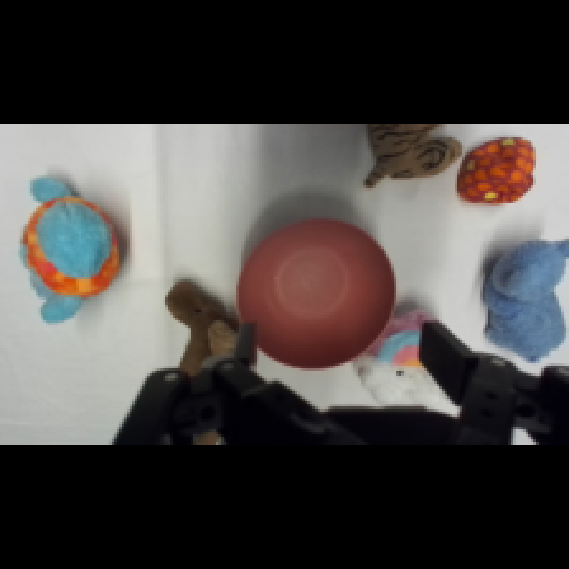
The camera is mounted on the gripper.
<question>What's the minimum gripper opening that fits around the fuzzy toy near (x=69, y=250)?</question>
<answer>9.7 centimetres.</answer>
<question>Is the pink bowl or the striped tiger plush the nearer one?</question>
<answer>The striped tiger plush.</answer>
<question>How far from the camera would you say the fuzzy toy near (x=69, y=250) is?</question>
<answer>32.1 centimetres.</answer>
